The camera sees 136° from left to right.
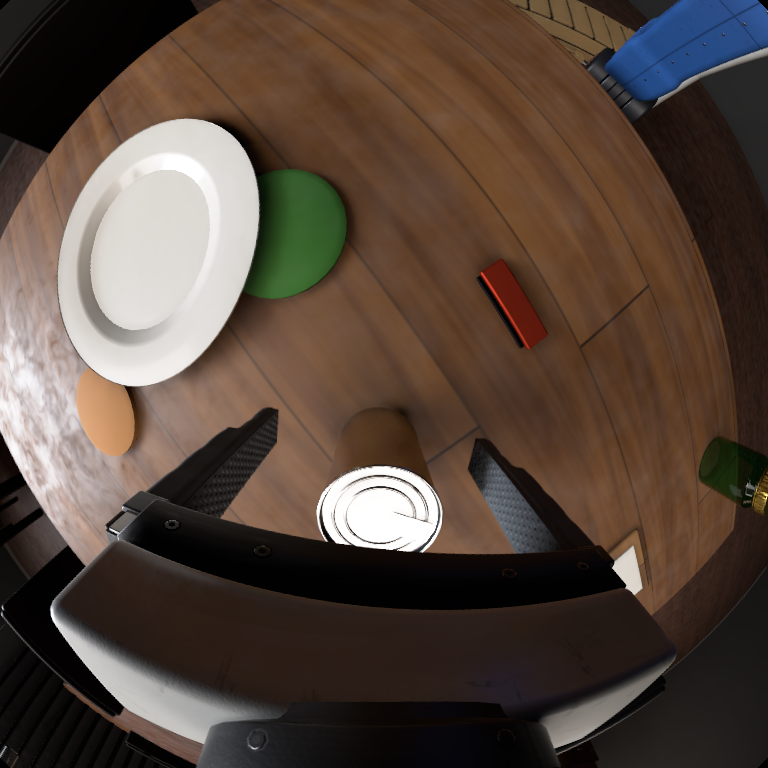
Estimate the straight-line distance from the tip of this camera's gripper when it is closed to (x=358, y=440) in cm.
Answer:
1.5

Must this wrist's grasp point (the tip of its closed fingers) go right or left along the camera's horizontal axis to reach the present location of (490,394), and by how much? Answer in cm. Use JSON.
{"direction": "right", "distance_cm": 9.5}

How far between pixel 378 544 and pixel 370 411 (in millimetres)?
110

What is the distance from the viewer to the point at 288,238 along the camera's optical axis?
0.742 feet

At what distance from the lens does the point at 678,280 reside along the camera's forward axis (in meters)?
0.24

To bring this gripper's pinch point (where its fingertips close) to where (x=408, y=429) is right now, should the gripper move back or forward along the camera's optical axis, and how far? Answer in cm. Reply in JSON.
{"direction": "forward", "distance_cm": 2.9}

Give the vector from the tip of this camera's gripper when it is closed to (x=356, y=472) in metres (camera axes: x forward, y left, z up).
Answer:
(-0.047, 0.009, -0.007)

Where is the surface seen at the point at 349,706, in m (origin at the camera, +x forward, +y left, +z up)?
(0.028, 0.005, -0.044)

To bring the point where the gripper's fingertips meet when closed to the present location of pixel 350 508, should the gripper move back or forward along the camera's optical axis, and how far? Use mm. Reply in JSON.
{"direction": "back", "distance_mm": 43}

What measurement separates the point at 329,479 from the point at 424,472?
0.05 m

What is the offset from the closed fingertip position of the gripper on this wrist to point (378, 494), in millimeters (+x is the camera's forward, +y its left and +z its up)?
(-44, -2, -20)

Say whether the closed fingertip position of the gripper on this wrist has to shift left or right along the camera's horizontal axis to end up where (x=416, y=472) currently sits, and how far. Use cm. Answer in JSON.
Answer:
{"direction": "right", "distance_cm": 2.1}

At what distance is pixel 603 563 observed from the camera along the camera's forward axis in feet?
0.22

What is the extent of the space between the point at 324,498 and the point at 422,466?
0.06 metres

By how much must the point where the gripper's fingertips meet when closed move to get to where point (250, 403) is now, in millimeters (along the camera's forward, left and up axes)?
(53, 108, 21)

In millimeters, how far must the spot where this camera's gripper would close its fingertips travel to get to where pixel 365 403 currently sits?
60

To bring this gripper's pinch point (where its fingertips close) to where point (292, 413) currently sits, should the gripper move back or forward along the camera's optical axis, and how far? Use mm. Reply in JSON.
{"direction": "forward", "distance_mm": 56}

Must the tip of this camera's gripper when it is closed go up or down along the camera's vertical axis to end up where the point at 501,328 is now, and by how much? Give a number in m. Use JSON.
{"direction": "up", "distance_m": 0.083}

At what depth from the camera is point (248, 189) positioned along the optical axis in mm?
208

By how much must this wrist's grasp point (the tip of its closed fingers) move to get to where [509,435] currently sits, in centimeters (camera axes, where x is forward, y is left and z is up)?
(6.5, -11.7, -0.9)
